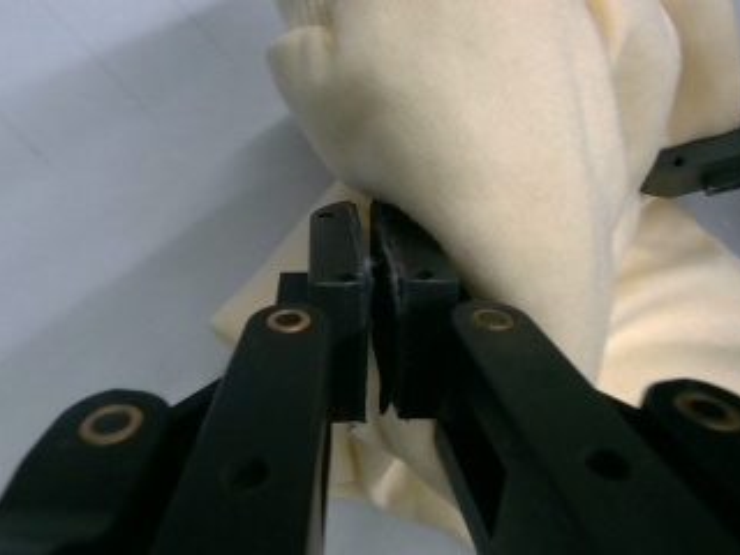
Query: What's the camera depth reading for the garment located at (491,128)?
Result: Approximately 7.4 cm.
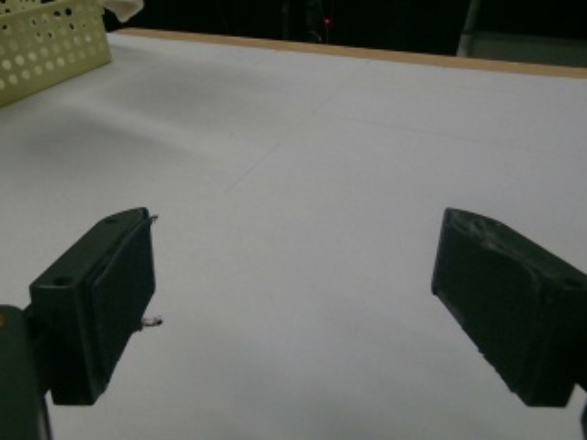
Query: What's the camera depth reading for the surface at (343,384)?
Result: Approximately 15.9 cm.
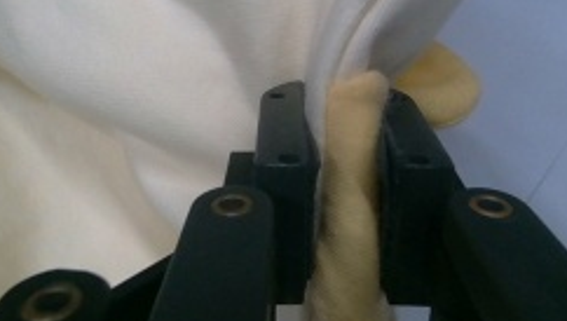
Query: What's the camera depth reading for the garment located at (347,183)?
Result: Approximately 8.2 cm.
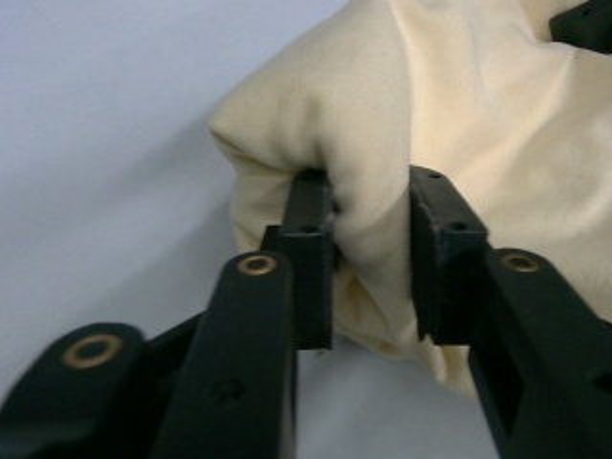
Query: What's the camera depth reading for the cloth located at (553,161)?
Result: Approximately 11.8 cm.
